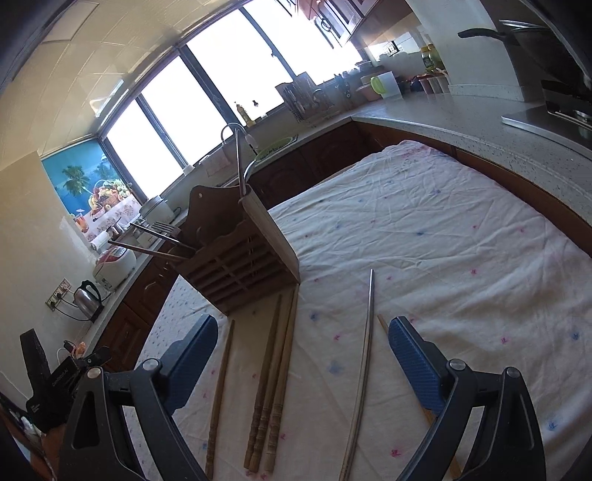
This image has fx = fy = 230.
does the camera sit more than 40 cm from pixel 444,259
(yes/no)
No.
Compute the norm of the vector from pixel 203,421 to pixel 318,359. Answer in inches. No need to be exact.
7 in.
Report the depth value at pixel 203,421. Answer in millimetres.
201 mm.
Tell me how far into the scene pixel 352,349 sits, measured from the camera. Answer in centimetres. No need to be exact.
20 cm.
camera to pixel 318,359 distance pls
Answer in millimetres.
207 mm.
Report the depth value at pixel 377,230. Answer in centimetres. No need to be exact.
31 cm.
